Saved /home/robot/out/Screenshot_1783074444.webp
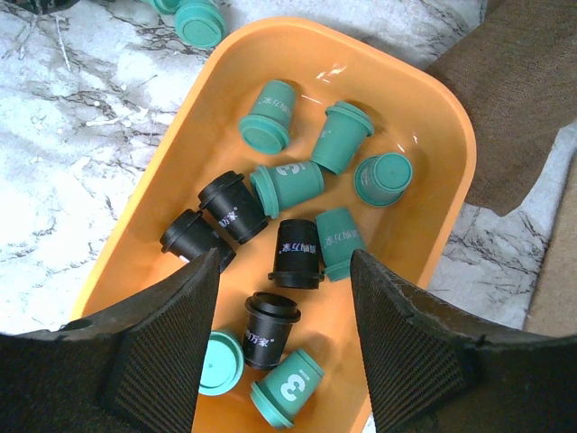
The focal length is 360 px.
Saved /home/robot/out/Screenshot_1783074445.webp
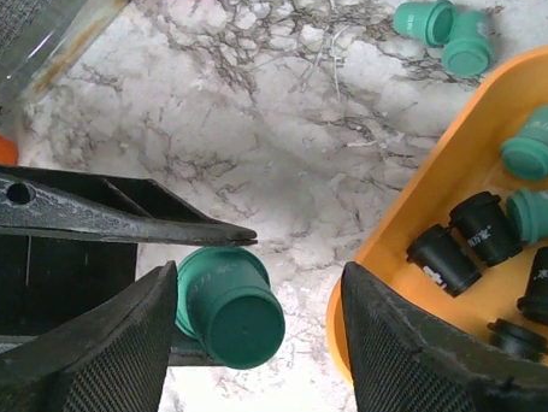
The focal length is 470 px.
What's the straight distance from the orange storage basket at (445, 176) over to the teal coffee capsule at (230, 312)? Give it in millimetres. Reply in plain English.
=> roughly 225 mm
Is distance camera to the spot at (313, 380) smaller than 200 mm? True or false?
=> False
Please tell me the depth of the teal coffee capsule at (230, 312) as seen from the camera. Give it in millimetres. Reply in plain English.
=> Roughly 132 mm from the viewpoint.
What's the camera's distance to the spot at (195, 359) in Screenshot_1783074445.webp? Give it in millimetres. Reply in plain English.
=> 159 mm.
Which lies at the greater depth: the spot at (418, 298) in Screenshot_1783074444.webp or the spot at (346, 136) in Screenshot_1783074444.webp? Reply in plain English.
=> The more distant is the spot at (346, 136) in Screenshot_1783074444.webp.
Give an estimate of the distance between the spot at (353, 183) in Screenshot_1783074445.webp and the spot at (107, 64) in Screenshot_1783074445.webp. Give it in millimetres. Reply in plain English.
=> Straight line: 370 mm.
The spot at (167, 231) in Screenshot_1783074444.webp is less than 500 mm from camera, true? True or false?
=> True
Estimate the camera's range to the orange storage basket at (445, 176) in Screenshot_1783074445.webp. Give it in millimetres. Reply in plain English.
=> Around 313 mm.
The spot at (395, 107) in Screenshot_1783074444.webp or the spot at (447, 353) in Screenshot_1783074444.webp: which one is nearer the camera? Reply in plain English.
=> The closer one is the spot at (447, 353) in Screenshot_1783074444.webp.
